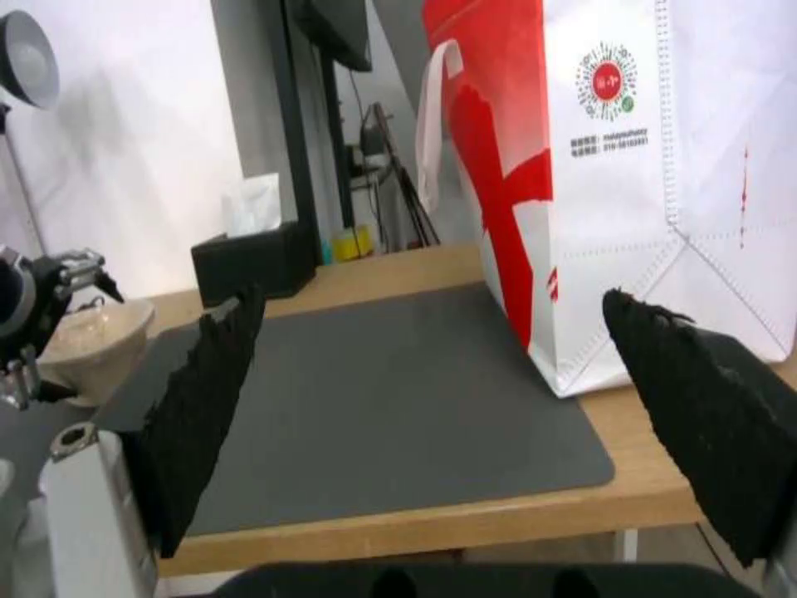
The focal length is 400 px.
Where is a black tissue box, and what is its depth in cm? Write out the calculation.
Pixel: (275, 260)
Edges: (197, 277), (313, 254)
Size in pixels = sqrt((313 - 197)^2 + (277 - 254)^2) = 118 px
Real size: about 22.8 cm
Distance = focal length * real size / size in pixels = 400 * 22.8 / 118 = 77.3 cm
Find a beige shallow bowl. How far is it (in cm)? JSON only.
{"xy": [73, 362], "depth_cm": 44.3}
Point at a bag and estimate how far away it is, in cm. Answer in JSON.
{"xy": [623, 129], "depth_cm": 31.4}
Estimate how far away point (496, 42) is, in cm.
33.9
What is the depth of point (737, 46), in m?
0.300
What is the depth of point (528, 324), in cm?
37.5
